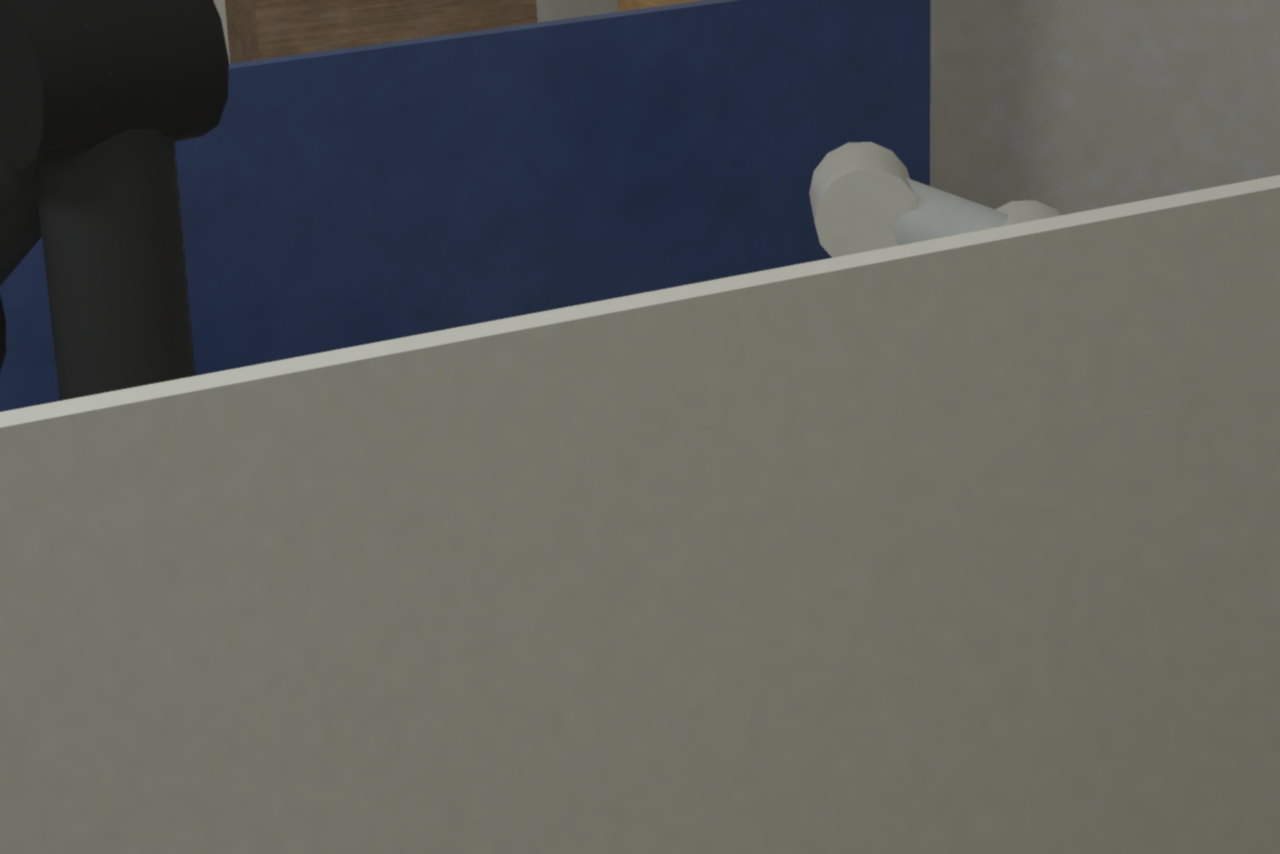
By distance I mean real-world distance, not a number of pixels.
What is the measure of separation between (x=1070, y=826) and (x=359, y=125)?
3.474 feet

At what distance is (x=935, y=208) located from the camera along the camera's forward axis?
6.912 feet

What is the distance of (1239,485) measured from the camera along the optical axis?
1465mm

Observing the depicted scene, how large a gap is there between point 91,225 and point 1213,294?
615 millimetres

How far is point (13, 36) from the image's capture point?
4.674 ft

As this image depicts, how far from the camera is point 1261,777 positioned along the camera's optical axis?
153.9cm

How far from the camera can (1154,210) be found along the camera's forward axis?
4.533 feet

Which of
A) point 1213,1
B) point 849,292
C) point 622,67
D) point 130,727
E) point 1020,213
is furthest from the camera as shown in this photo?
point 1213,1

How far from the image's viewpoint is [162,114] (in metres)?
1.464

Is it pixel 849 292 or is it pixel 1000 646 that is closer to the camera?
pixel 849 292

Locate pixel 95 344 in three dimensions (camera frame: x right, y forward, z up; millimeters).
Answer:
(-308, 1497, 47)

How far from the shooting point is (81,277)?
148.4 centimetres

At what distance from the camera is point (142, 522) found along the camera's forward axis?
1.163 m

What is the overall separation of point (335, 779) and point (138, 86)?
424 millimetres

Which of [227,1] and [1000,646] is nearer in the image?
[1000,646]

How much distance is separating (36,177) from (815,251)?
117.5 centimetres

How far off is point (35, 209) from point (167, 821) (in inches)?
17.85

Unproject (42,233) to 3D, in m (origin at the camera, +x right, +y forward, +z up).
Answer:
(-0.338, 1.499, 0.109)

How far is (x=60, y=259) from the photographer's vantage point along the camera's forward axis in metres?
1.488

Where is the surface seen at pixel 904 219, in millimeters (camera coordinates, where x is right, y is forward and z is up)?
(211, 2111, 165)

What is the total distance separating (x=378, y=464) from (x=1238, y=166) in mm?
4492

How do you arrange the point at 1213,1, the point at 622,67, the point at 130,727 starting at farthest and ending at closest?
the point at 1213,1
the point at 622,67
the point at 130,727
